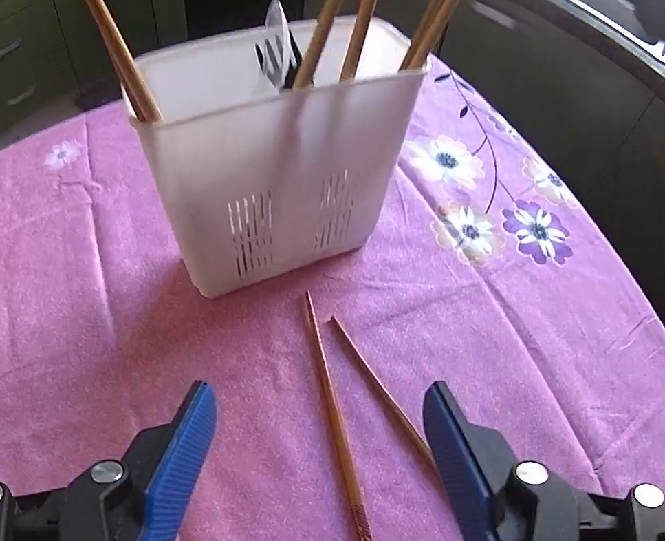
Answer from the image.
[INFO] distance from camera to the spot at 199,37: 1.36 m
[INFO] farther object (the spot at 624,80 | the spot at 42,160): the spot at 624,80
[INFO] the spot at 441,341 depth (from camera): 0.29 m
[INFO] the spot at 441,341 to the spot at 208,99 straight line: 0.21 m
